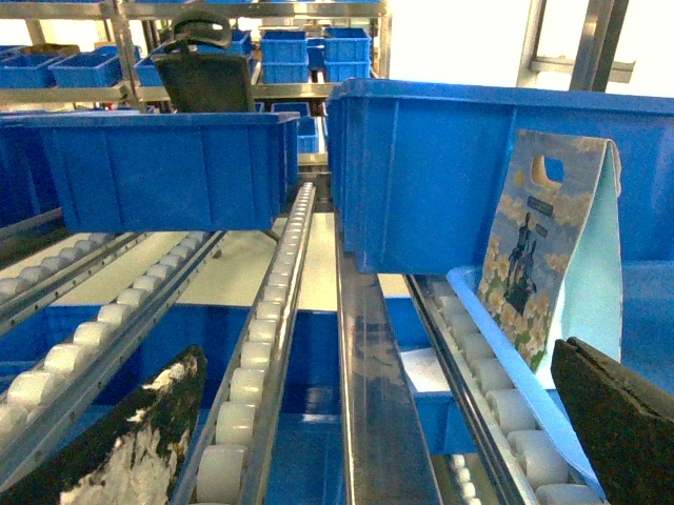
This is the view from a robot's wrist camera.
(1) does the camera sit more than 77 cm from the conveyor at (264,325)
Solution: No
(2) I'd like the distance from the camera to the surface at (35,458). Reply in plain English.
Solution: The camera sees the surface at (35,458) at a depth of 26.7 cm.
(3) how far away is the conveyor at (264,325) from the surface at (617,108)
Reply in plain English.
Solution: The real-world distance between the surface at (617,108) and the conveyor at (264,325) is approximately 35.6 cm.
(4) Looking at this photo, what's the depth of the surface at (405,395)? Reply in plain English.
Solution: From the viewpoint of this photo, the surface at (405,395) is 25.4 cm away.
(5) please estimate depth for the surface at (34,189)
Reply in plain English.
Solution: In camera coordinates, the surface at (34,189) has a depth of 64.9 cm.
